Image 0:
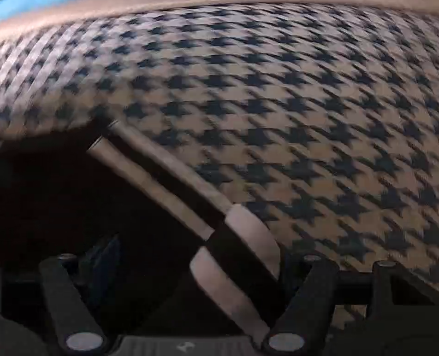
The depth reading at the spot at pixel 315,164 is 17.5 cm.
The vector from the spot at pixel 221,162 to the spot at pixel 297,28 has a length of 13.4 cm.
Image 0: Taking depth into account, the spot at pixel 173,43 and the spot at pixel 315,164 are 13.9 cm apart.
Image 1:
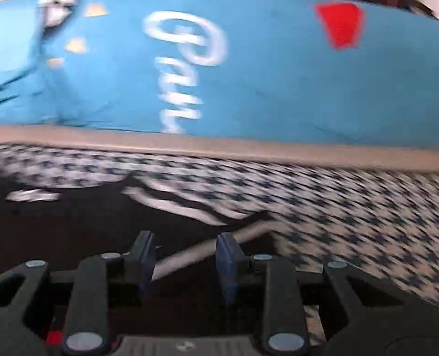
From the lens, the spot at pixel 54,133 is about 36.6 cm away.
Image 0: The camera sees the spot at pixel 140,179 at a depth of 17.1 cm.
